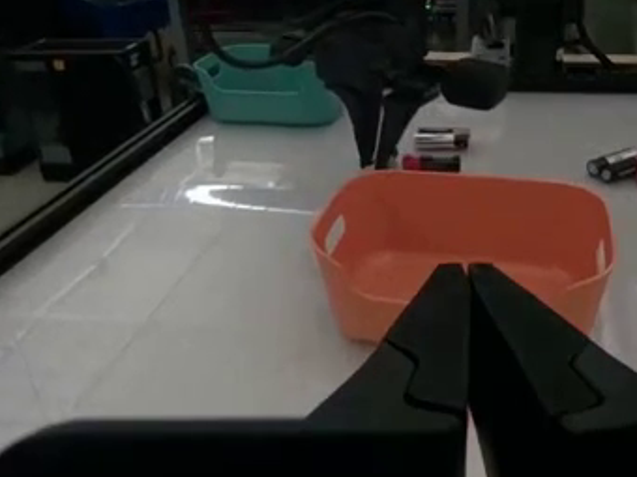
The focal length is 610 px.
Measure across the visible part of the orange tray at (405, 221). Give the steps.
True size ≈ 15.2 cm
Opposite edges: (316, 259), (614, 246)
Apparent size = √((614 - 316)² + (259 - 246)²) = 298 px
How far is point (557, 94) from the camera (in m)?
0.679
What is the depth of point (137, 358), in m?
0.316
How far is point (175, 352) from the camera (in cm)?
31.9
